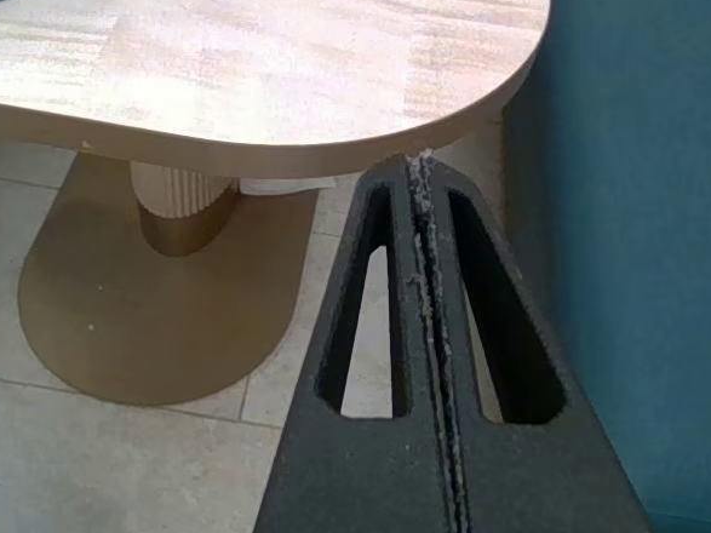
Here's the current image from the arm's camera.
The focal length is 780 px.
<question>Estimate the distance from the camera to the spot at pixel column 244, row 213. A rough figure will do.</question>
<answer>120 cm.</answer>
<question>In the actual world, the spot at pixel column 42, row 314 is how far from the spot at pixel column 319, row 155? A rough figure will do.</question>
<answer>86 cm.</answer>
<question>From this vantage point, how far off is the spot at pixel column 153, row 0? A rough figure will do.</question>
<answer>35 cm.</answer>
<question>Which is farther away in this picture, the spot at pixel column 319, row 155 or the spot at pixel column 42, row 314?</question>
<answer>The spot at pixel column 42, row 314.</answer>
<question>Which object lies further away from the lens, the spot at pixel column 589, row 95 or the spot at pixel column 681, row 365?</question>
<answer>The spot at pixel column 589, row 95.</answer>
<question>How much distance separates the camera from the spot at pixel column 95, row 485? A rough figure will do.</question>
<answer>95 cm.</answer>
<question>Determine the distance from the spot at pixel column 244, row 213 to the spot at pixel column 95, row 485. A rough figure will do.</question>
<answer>45 cm.</answer>
